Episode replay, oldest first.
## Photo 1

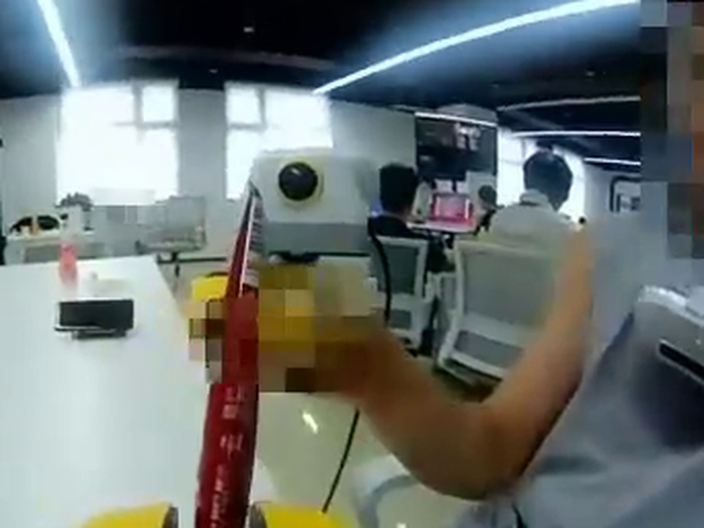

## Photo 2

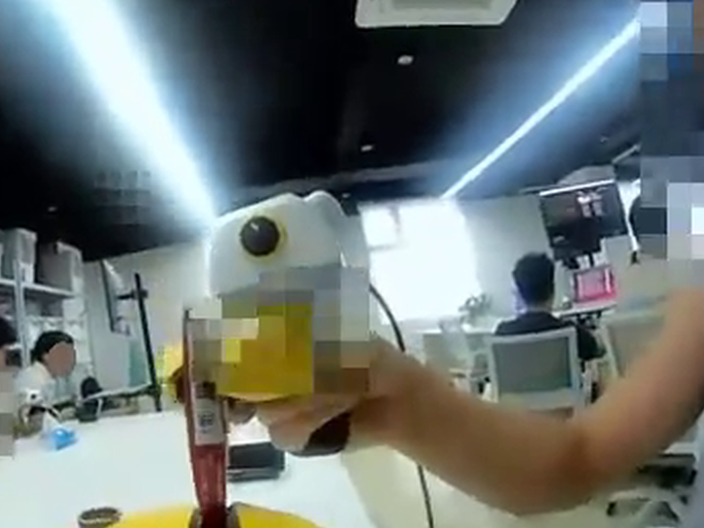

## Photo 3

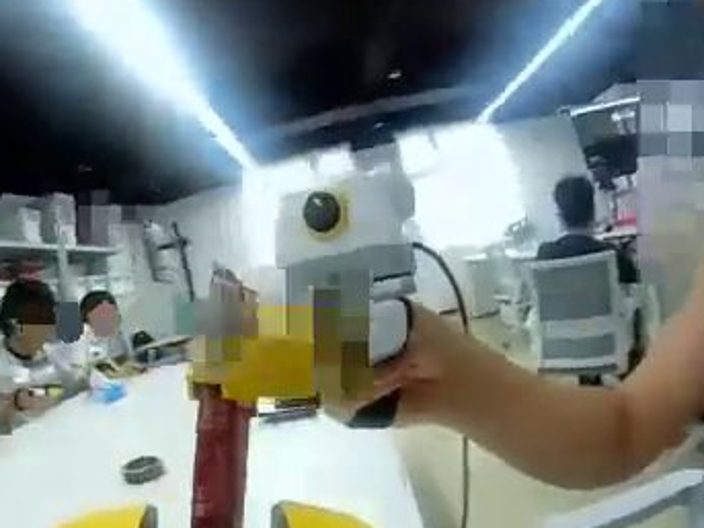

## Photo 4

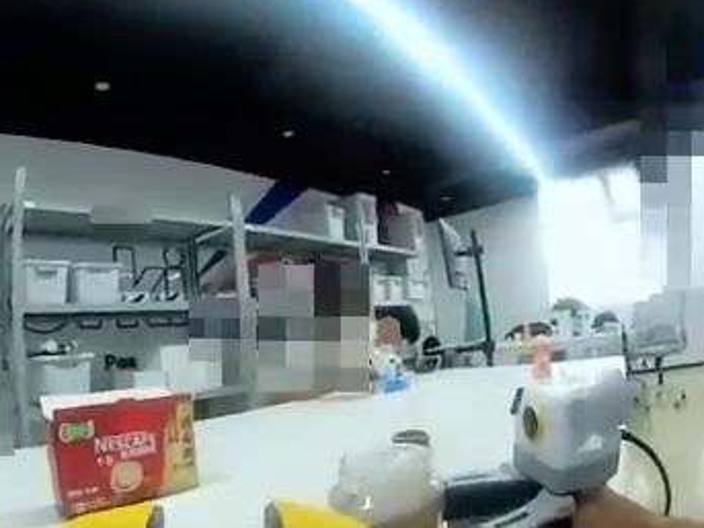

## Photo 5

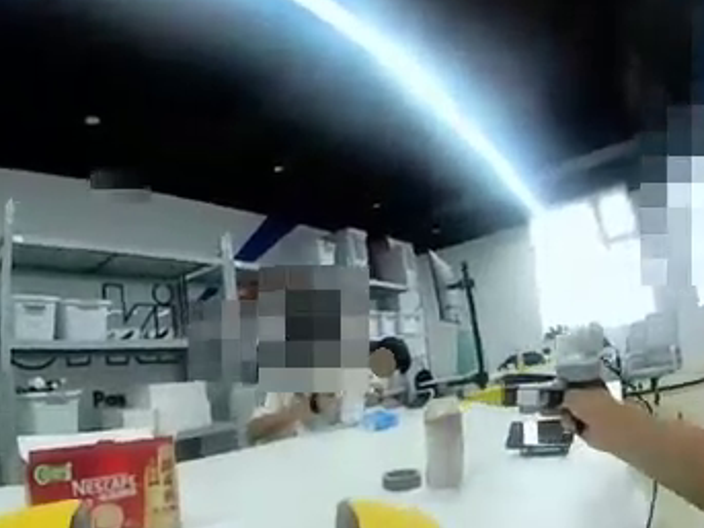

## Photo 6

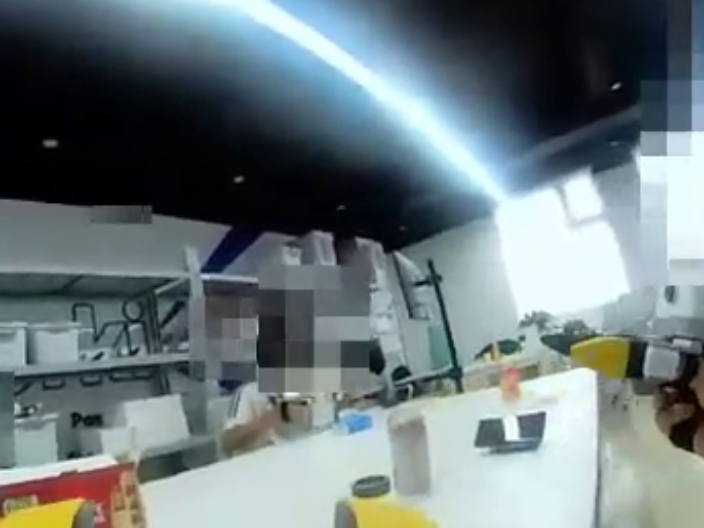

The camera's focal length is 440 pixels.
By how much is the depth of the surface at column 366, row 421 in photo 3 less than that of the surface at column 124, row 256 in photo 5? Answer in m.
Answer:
2.16
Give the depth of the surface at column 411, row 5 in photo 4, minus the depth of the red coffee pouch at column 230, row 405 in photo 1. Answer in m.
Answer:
2.16
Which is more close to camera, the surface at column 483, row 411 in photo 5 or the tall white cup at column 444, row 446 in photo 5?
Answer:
tall white cup at column 444, row 446 in photo 5
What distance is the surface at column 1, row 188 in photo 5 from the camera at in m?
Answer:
2.18
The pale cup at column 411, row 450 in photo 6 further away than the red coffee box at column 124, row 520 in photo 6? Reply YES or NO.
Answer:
YES
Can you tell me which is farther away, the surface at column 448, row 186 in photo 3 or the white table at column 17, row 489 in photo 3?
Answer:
surface at column 448, row 186 in photo 3
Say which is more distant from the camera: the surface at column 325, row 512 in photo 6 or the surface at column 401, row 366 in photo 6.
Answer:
surface at column 401, row 366 in photo 6
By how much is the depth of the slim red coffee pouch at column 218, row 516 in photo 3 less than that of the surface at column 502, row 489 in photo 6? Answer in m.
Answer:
0.53
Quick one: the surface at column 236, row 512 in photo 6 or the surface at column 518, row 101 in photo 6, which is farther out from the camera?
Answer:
surface at column 518, row 101 in photo 6
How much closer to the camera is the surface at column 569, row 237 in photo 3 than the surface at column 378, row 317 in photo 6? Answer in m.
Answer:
3.22
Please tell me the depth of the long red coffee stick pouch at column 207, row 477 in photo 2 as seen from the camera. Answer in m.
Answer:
0.10
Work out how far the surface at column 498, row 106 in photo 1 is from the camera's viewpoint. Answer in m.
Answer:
5.89
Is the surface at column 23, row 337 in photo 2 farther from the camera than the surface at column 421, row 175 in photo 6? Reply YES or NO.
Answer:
NO
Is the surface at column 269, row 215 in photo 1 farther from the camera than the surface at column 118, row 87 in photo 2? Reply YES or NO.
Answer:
NO
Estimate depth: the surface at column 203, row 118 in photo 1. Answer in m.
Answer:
5.21
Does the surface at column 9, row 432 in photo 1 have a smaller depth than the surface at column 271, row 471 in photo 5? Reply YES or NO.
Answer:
YES
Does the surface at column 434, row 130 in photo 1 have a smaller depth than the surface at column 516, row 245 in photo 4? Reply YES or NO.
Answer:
YES
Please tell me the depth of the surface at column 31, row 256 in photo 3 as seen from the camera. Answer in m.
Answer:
2.94
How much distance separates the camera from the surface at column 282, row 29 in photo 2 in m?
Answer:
2.33
